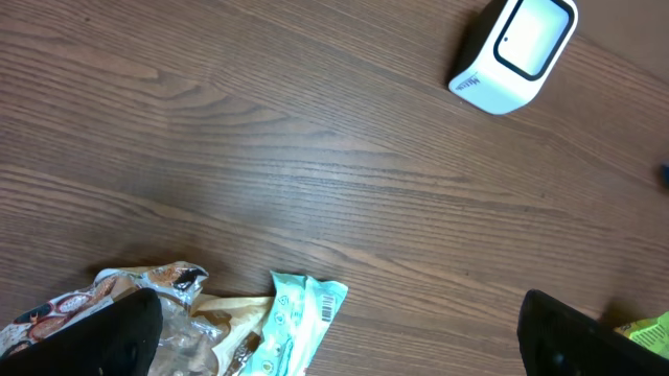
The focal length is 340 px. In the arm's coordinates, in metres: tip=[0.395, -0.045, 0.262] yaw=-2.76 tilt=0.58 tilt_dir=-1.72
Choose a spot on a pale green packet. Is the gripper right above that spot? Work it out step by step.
Pale green packet: at (309, 299)
Where the gripper would land: (254, 229)
Error right in the image: about 0.049 m
Error up in the image: about -0.065 m
Image right, in the arm's axes = (cos(yaw), sin(yaw)) = (cos(-2.76), sin(-2.76)) = (-0.928, -0.372)
Image up, in the arm's axes = (-sin(yaw), cos(yaw)) = (0.372, -0.928)
Move = error right * image right + error up * image up = 0.049 * (-0.928, -0.372) + (-0.065) * (0.372, -0.928) = (-0.070, 0.042) m
Target = tip + move = (0.395, -0.045) + (-0.070, 0.042) = (0.325, -0.003) m
Length of the move = sqrt((-0.070)^2 + 0.042^2) = 0.082 m
Lined up (within 0.02 m)? 0.082 >= 0.02, so no
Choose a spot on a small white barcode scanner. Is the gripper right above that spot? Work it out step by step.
Small white barcode scanner: at (521, 30)
Where the gripper would land: (254, 229)
Error right in the image: about 0.269 m
Error up in the image: about 0.215 m
Image right, in the arm's axes = (cos(yaw), sin(yaw)) = (cos(-2.76), sin(-2.76)) = (-0.928, -0.372)
Image up, in the arm's axes = (-sin(yaw), cos(yaw)) = (0.372, -0.928)
Move = error right * image right + error up * image up = 0.269 * (-0.928, -0.372) + 0.215 * (0.372, -0.928) = (-0.170, -0.300) m
Target = tip + move = (0.395, -0.045) + (-0.170, -0.300) = (0.225, -0.345) m
Length of the move = sqrt((-0.170)^2 + (-0.300)^2) = 0.345 m
Lined up (within 0.02 m)? 0.345 >= 0.02, so no
